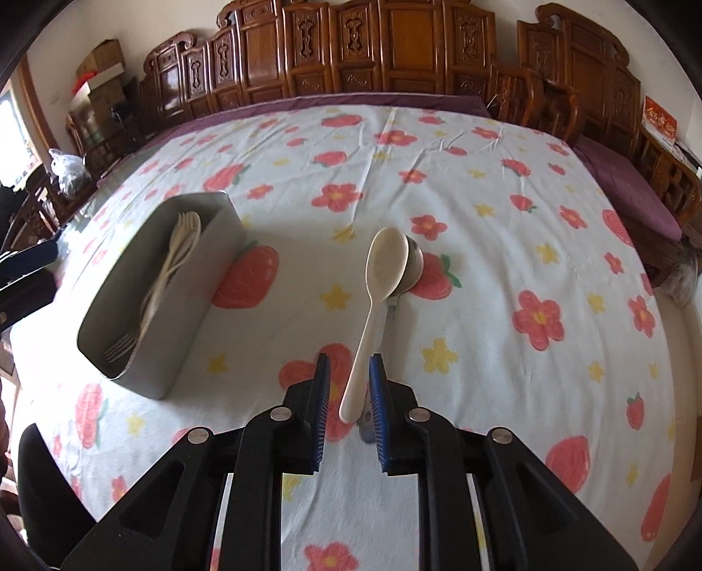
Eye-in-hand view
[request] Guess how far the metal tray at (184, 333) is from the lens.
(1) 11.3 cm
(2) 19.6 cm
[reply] (2)
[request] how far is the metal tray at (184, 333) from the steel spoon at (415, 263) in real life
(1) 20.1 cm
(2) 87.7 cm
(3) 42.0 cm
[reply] (1)
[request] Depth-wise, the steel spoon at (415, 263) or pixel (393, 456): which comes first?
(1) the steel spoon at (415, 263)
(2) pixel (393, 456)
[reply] (2)
